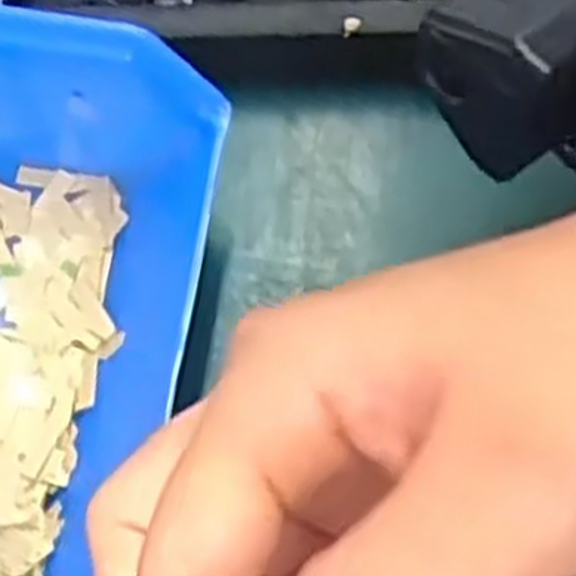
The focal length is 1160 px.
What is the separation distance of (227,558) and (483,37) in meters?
0.100

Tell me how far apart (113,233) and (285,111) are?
60mm

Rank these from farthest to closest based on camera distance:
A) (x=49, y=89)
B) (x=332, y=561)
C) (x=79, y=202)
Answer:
1. (x=79, y=202)
2. (x=49, y=89)
3. (x=332, y=561)

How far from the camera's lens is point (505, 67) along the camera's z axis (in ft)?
0.673

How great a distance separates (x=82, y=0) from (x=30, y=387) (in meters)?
0.103

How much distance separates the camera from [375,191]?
30.2 cm

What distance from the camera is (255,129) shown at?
31.1 cm

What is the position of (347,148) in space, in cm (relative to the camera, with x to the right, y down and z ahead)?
(1.6, -3.7, 30.7)

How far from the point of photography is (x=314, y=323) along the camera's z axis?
0.588 ft

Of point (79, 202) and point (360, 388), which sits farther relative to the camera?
point (79, 202)

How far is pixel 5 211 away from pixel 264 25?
82 millimetres

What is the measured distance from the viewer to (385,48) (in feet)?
0.978

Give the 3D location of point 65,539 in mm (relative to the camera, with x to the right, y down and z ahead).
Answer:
(-49, 56, 261)

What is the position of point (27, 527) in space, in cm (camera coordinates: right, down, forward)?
(-5.8, 5.3, 26.3)

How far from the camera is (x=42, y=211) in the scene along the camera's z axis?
0.295 m

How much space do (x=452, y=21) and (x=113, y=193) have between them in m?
0.116

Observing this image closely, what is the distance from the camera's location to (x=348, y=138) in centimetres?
30.9

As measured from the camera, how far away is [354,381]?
0.176 metres

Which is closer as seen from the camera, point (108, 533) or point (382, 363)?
point (382, 363)

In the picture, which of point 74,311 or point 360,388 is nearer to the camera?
point 360,388

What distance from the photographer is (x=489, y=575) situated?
0.515 ft

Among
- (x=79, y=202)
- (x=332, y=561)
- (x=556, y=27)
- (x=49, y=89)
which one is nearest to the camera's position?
(x=332, y=561)

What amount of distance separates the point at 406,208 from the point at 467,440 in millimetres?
147
